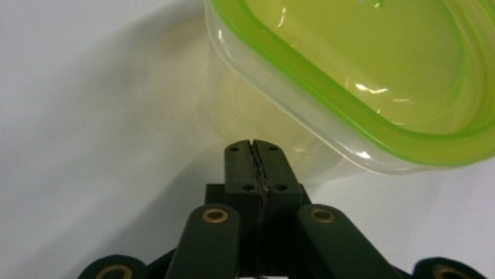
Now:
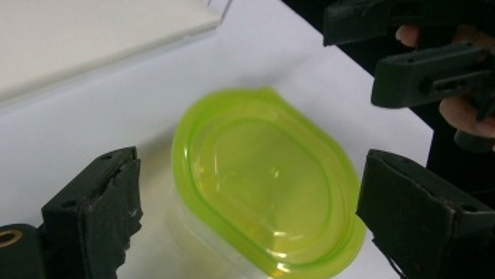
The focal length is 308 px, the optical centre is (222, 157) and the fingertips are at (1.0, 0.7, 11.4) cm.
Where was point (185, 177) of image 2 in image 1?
out of view
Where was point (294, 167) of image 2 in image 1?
out of view
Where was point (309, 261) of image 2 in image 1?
[443, 133]
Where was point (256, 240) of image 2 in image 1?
[355, 93]
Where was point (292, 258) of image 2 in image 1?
[415, 128]
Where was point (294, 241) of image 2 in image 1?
[414, 105]
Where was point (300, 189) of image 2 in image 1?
[413, 30]
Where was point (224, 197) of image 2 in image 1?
[293, 32]
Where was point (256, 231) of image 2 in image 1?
[351, 83]
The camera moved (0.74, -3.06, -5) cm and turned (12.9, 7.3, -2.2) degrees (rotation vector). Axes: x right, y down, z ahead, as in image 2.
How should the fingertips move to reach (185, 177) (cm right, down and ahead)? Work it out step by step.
In image 1: out of view, so can't triangulate
Estimated depth ~ 12.4 cm
Right of the camera = (x - centre x) * depth / focal length = (185 - 222) * 12.4 / 308 = -1.5 cm
Down from the camera = (y - centre y) * depth / focal length = (177 - 157) * 12.4 / 308 = 0.8 cm
From the fingertips = (right, down, depth) - fingertips = (-1.5, 0.8, 12.4) - (1.0, 0.7, 11.4) = (-2.5, 0.1, 1.0) cm
Would the fingertips close on that exact spot? maybe
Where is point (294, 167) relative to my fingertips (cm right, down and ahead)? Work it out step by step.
In image 1: out of view, so can't triangulate
Estimated depth ~ 16.3 cm
Right of the camera = (x - centre x) * depth / focal length = (294 - 222) * 16.3 / 308 = 3.8 cm
Down from the camera = (y - centre y) * depth / focal length = (167 - 157) * 16.3 / 308 = 0.5 cm
From the fingertips = (right, down, depth) - fingertips = (3.8, 0.5, 16.3) - (1.0, 0.7, 11.4) = (2.8, -0.2, 4.9) cm
Would the fingertips close on that exact spot? no
